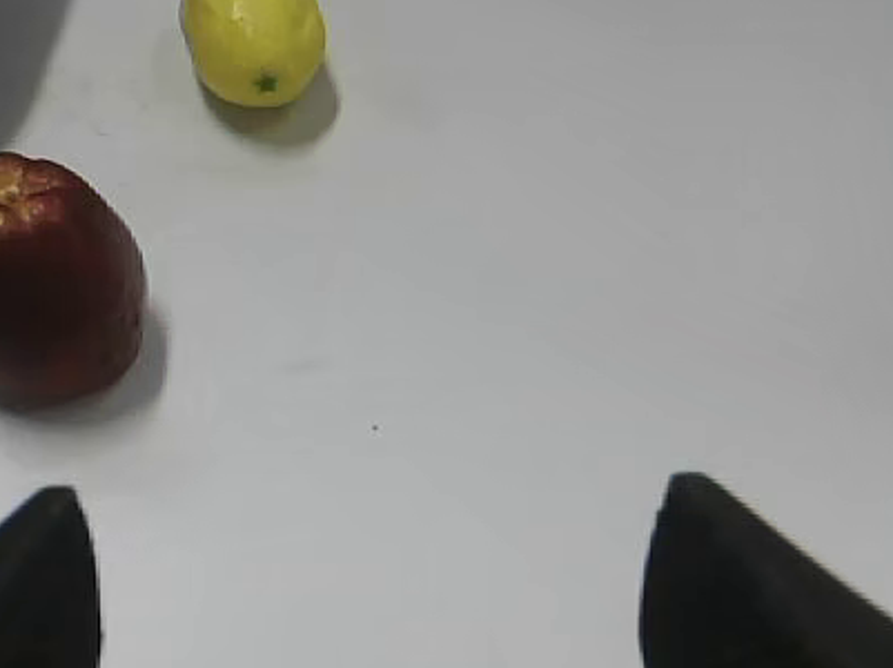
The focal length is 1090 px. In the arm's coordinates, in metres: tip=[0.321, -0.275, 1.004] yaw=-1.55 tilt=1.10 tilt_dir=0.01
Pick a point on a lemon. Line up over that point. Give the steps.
Lemon: pixel (254, 21)
Where the gripper would land: below the picture
Gap right in the picture ~ -0.042 m
Gap up in the picture ~ 0.336 m
Picture right, in the arm's axes = (cos(yaw), sin(yaw)) = (cos(-1.55), sin(-1.55)) = (0.021, -1.000)
Picture up, in the arm's axes = (-sin(yaw), cos(yaw)) = (1.000, 0.021)
Move = gap right * picture right + gap up * picture up = -0.042 * (0.021, -1.000) + 0.336 * (1.000, 0.021) = (0.335, 0.049) m
Goal = tip + move = (0.321, -0.275) + (0.335, 0.049) = (0.656, -0.226) m
Distance to move = sqrt(0.335**2 + 0.049**2) = 0.339 m
Lined up already (within 0.02 m)? 0.339 >= 0.02, so no
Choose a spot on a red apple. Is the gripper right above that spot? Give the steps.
Red apple: pixel (32, 281)
Where the gripper would land: below the picture
Gap right in the picture ~ -0.101 m
Gap up in the picture ~ 0.176 m
Picture right, in the arm's axes = (cos(yaw), sin(yaw)) = (cos(-1.55), sin(-1.55)) = (0.021, -1.000)
Picture up, in the arm's axes = (-sin(yaw), cos(yaw)) = (1.000, 0.021)
Move = gap right * picture right + gap up * picture up = -0.101 * (0.021, -1.000) + 0.176 * (1.000, 0.021) = (0.174, 0.105) m
Goal = tip + move = (0.321, -0.275) + (0.174, 0.105) = (0.495, -0.170) m
Distance to move = sqrt(0.174**2 + 0.105**2) = 0.203 m
Lined up (within 0.02 m)? 0.203 >= 0.02, so no
